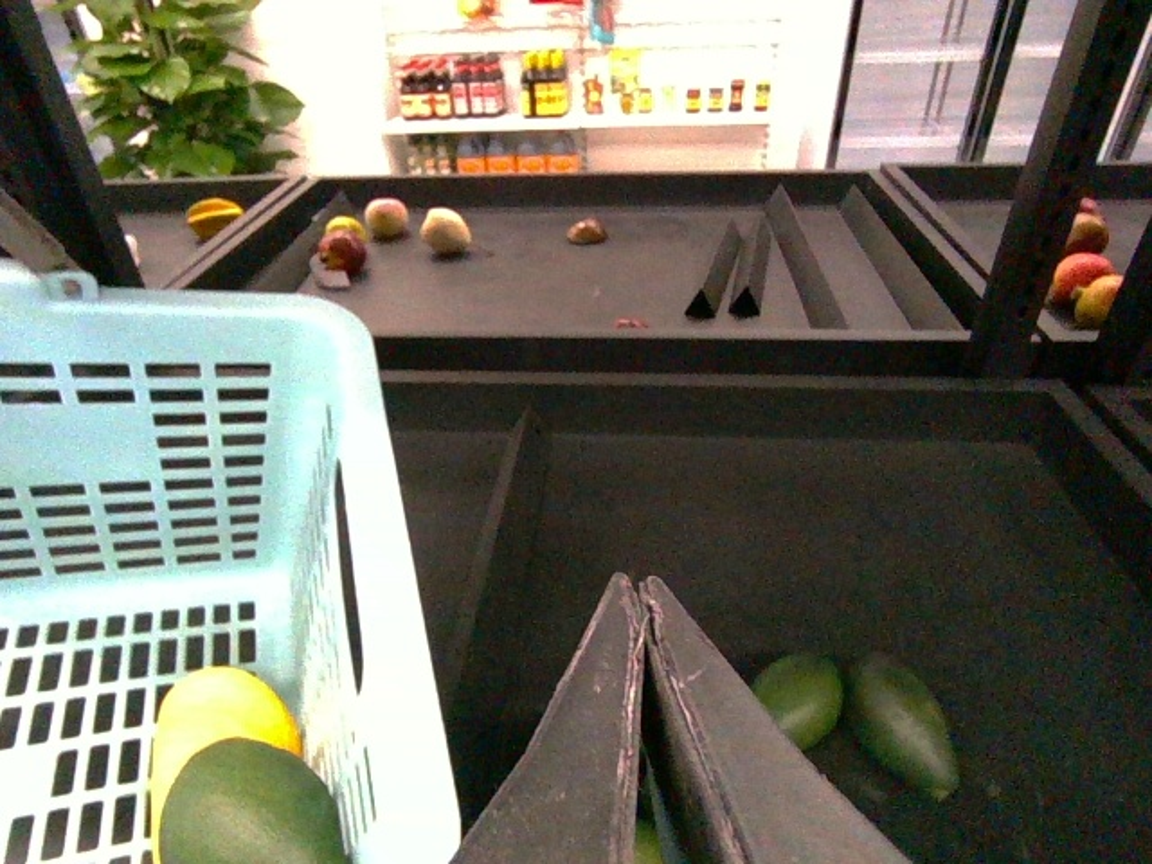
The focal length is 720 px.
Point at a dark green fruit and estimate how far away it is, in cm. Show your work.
Location: (897, 720)
Edges: (874, 757), (933, 699)
Size in the image = √((933 - 874)² + (757 - 699)²) = 83 px
Real size ≈ 5.7 cm
Distance = focal length · real size / size in the image = 720 · 5.7 / 83 = 49.4 cm
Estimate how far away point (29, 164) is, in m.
0.747
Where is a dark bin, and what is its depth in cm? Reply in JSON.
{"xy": [954, 526], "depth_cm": 69.5}
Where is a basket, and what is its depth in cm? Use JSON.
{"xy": [202, 513], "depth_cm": 40.4}
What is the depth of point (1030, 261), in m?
0.727
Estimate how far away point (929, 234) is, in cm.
109.1
